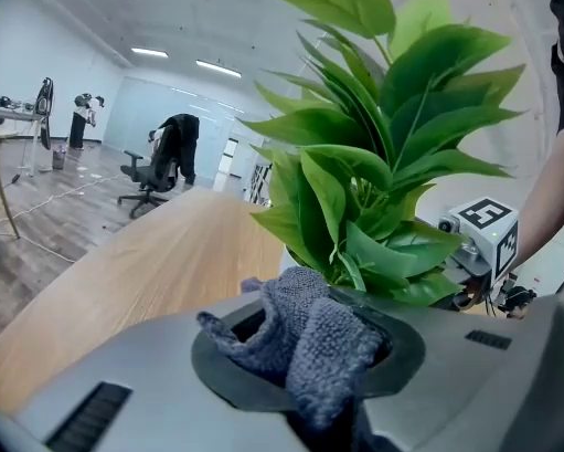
(1) Which is more close to camera, the spot at (339, 58) or the spot at (199, 159)?
Solution: The spot at (339, 58).
(2) How far is the spot at (180, 227) from the spot at (171, 238)?
Solution: 0.05 meters.
(3) How far does the spot at (180, 227) lie from the point of view of this shot?
Solution: 0.34 meters.
(4) Between the spot at (171, 238) and the spot at (172, 90), how much farther out is the latter?
Solution: 3.44 meters.
